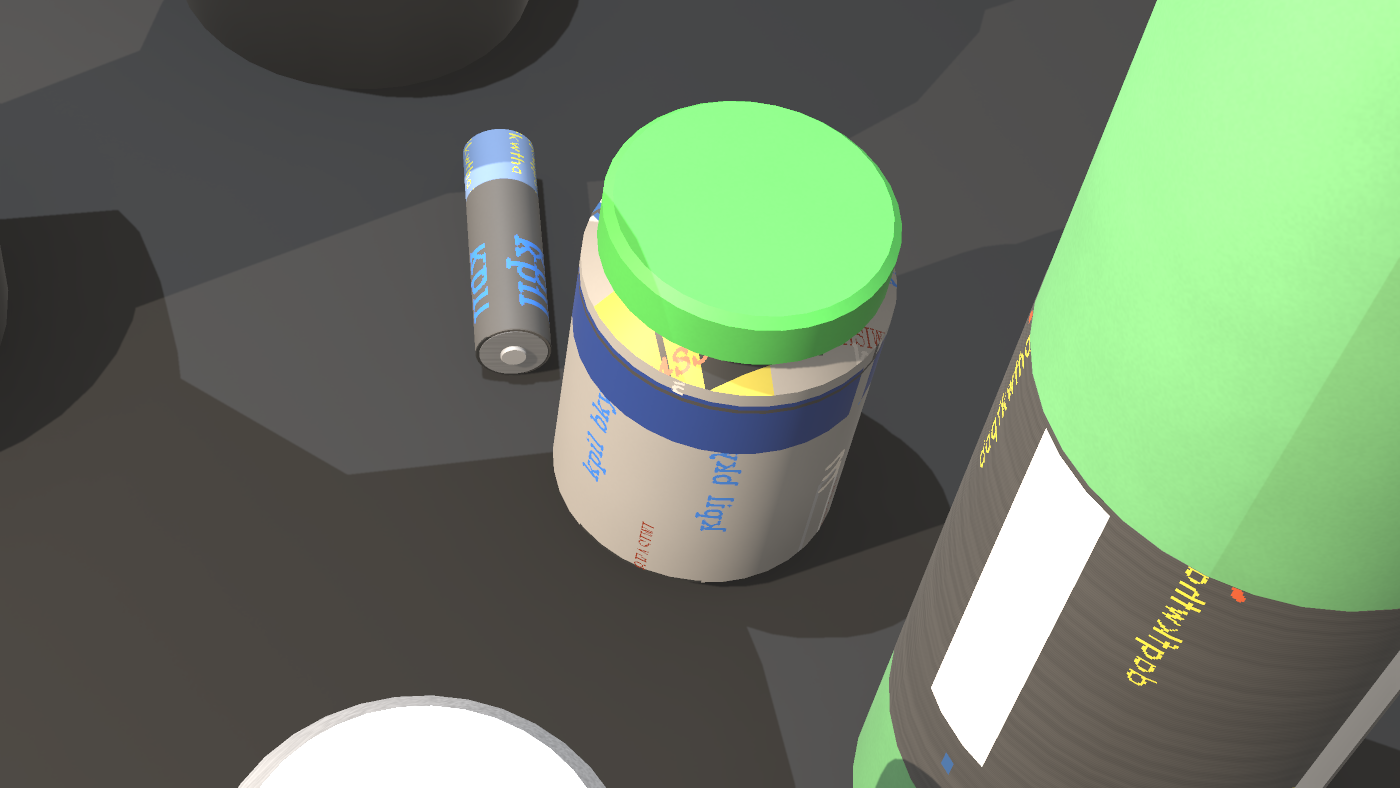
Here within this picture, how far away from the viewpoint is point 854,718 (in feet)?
1.64

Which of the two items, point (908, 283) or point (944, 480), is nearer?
point (944, 480)

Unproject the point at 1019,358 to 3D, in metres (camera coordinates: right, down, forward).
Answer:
(0.054, -0.006, 0.374)

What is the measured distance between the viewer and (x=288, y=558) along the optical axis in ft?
1.65

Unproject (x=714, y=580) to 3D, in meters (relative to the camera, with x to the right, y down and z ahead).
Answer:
(0.003, 0.042, 0.507)

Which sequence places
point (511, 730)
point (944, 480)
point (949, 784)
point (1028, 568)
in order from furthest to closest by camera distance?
point (944, 480) > point (949, 784) > point (1028, 568) > point (511, 730)

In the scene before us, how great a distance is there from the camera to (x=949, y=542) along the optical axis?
0.41 meters

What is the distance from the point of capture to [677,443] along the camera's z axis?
1.531 ft

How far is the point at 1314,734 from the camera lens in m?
0.38

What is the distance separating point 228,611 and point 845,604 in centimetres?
14.0

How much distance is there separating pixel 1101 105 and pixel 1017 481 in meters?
0.28

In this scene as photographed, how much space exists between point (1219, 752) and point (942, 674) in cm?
5.9

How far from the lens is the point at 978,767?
419 mm

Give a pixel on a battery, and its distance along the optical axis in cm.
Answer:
[506,253], 54.1 cm

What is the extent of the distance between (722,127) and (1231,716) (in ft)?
0.55

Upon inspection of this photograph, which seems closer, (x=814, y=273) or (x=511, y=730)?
(x=511, y=730)

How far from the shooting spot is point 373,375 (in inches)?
21.14

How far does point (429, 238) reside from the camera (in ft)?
1.85
